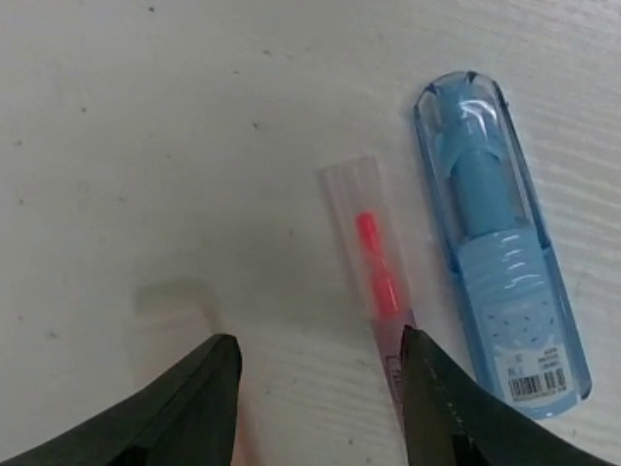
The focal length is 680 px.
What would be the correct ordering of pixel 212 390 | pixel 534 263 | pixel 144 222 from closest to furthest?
pixel 212 390 → pixel 534 263 → pixel 144 222

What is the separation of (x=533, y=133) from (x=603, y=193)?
0.073ft

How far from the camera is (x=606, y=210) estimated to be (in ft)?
0.523

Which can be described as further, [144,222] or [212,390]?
[144,222]

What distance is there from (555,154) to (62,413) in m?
0.153

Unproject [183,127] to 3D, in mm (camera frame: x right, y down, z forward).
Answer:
(-32, -26, 172)

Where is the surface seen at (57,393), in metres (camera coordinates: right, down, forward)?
(-0.073, 0.046, 0.195)

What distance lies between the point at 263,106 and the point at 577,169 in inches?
3.04

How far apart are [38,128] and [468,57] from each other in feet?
0.361

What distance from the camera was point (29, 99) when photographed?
177 millimetres

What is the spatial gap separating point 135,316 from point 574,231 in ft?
0.384

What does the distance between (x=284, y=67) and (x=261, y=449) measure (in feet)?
0.342

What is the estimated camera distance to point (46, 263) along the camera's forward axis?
0.612 ft

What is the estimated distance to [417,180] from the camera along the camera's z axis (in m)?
0.165

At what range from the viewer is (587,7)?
0.150 meters

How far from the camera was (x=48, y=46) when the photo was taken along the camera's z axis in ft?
0.567

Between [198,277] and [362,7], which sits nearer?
[362,7]

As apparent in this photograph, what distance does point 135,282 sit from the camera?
0.602 feet

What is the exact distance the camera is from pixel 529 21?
6.03 inches

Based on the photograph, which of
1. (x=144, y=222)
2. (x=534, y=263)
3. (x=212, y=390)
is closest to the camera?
(x=212, y=390)

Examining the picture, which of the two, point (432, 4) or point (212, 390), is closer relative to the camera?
point (212, 390)

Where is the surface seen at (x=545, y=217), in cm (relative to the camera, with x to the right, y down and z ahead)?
(5.7, -0.4, 16.2)

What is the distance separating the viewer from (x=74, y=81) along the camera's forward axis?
0.569 feet
